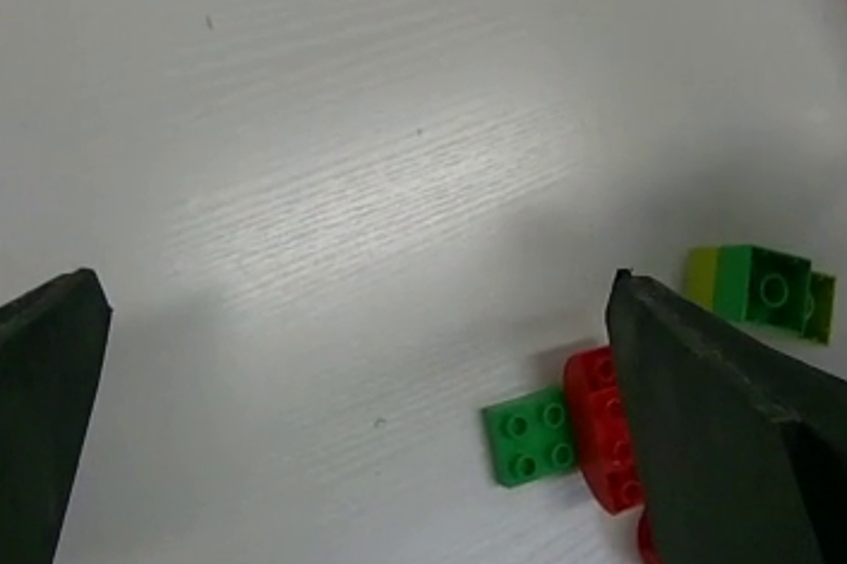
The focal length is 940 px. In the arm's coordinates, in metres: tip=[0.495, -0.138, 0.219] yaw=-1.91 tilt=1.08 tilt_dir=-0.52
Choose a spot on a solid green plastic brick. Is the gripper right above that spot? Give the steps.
Solid green plastic brick: at (526, 428)
Spot straight below the gripper: (201, 324)
Gap right in the image ~ 0.126 m
Gap up in the image ~ -0.041 m
Image right, in the arm's axes = (cos(yaw), sin(yaw)) = (cos(-1.91), sin(-1.91)) = (-0.333, -0.943)
Image up, in the arm's axes = (-sin(yaw), cos(yaw)) = (0.943, -0.333)
Move = gap right * image right + gap up * image up = 0.126 * (-0.333, -0.943) + (-0.041) * (0.943, -0.333) = (-0.081, -0.105) m
New position = tip + move = (0.495, -0.138) + (-0.081, -0.105) = (0.414, -0.243) m
Distance to move = sqrt((-0.081)**2 + (-0.105)**2) = 0.133 m
Lined up (within 0.02 m)? 0.133 >= 0.02, so no
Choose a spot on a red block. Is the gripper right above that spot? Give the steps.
Red block: at (591, 392)
Spot straight below the gripper: (201, 324)
Gap right in the image ~ 0.145 m
Gap up in the image ~ -0.026 m
Image right, in the arm's axes = (cos(yaw), sin(yaw)) = (cos(-1.91), sin(-1.91)) = (-0.333, -0.943)
Image up, in the arm's axes = (-sin(yaw), cos(yaw)) = (0.943, -0.333)
Move = gap right * image right + gap up * image up = 0.145 * (-0.333, -0.943) + (-0.026) * (0.943, -0.333) = (-0.073, -0.128) m
New position = tip + move = (0.495, -0.138) + (-0.073, -0.128) = (0.422, -0.266) m
Distance to move = sqrt((-0.073)**2 + (-0.128)**2) = 0.147 m
Lined up (within 0.02 m)? 0.147 >= 0.02, so no
